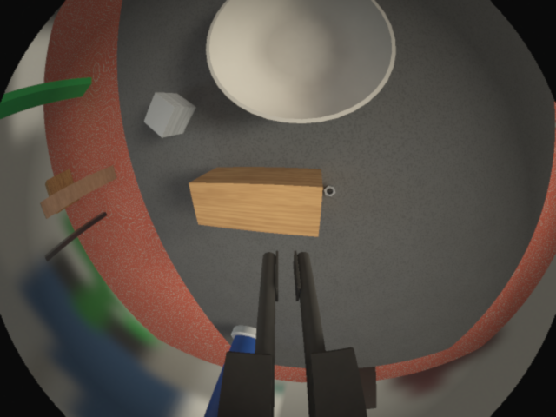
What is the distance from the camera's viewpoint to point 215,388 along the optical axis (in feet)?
0.677

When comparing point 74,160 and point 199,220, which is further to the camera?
point 74,160

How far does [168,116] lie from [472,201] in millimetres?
339

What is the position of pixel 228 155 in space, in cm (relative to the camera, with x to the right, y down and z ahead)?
(-5.0, -5.2, 17.5)

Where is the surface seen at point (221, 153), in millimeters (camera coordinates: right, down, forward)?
(-57, -56, 175)

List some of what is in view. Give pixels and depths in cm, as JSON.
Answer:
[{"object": "block", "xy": [260, 199], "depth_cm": 13.3}, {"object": "nut", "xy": [329, 187], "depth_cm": 16.3}, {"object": "bowl", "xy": [301, 56], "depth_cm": 11.7}]

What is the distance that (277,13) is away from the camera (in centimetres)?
9.6

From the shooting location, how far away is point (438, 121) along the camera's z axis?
0.114 metres

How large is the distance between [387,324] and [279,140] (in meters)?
0.356

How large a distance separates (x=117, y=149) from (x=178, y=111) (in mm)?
1417

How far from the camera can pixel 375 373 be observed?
4.878 ft

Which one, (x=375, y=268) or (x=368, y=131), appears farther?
(x=375, y=268)

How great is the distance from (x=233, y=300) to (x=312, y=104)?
0.309 meters

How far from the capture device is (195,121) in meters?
0.164

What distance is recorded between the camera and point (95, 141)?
97.4 centimetres

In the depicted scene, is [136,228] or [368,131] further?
[136,228]

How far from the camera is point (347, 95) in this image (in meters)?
0.114

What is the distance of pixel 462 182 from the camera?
12.9 centimetres
